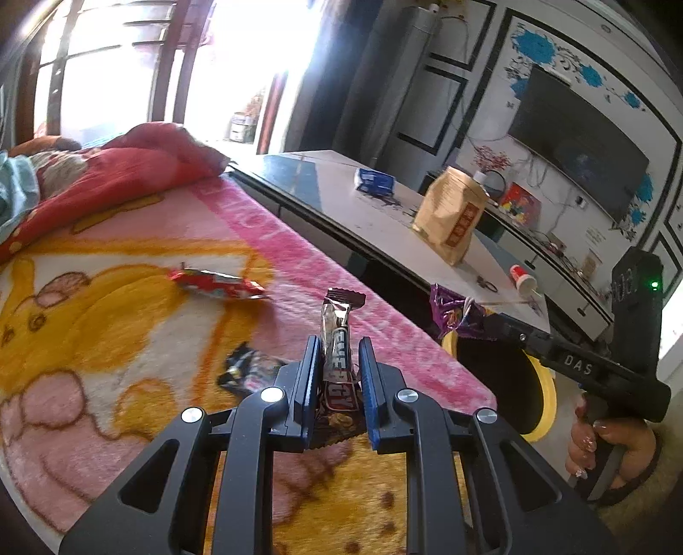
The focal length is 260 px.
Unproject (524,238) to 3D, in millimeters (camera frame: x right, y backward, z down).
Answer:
(1325, -1532, -302)

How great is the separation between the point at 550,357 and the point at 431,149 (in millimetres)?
2371

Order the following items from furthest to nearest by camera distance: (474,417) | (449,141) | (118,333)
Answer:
(449,141), (118,333), (474,417)

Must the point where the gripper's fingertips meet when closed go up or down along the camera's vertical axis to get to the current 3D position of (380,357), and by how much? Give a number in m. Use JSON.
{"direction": "down", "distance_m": 0.041}

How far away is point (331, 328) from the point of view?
122mm

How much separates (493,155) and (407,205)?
1398mm

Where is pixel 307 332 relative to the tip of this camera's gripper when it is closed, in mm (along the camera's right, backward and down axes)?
(-31, -112, 14)

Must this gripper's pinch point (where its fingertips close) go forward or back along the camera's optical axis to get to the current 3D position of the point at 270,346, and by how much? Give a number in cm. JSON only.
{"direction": "forward", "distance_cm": 8.8}

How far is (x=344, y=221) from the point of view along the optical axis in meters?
0.73

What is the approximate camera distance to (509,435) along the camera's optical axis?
0.06 m

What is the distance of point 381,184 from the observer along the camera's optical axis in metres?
0.97

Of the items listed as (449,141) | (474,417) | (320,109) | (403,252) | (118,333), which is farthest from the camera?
(449,141)

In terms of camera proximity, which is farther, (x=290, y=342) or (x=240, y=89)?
(x=240, y=89)

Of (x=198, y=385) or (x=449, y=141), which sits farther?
(x=449, y=141)

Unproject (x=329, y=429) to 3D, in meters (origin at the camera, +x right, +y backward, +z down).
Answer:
(-0.005, -0.095, 0.061)

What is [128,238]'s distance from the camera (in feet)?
0.81

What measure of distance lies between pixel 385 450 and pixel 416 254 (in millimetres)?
695

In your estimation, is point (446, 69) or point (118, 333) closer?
point (118, 333)

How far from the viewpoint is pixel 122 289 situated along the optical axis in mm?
197

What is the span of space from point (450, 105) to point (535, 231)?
4.242 feet

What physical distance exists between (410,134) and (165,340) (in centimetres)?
247.0

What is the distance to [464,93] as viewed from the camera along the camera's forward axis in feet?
5.32

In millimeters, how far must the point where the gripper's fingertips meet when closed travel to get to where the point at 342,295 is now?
29

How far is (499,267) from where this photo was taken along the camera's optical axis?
0.87 meters

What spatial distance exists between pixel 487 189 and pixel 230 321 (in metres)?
2.22

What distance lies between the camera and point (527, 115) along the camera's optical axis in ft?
4.44

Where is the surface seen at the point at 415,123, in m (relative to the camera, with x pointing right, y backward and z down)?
(0.680, -1.993, -1.412)
